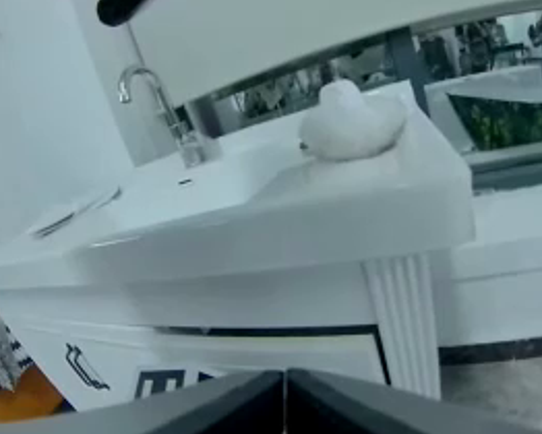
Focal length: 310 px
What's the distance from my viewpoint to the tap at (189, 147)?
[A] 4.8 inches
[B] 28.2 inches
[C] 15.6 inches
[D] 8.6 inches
B
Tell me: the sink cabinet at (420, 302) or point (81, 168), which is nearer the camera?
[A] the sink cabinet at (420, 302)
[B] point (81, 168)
A
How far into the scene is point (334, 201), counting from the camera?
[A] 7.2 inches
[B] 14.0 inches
A
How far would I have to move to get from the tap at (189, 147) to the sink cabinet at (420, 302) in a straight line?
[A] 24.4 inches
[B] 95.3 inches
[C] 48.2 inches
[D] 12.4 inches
A
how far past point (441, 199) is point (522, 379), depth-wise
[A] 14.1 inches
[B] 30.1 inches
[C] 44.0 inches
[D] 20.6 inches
D
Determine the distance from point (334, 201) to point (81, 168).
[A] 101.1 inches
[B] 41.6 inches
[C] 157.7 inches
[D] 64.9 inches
B
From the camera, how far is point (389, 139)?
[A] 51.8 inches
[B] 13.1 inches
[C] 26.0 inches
B
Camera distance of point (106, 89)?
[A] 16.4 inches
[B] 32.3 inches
B
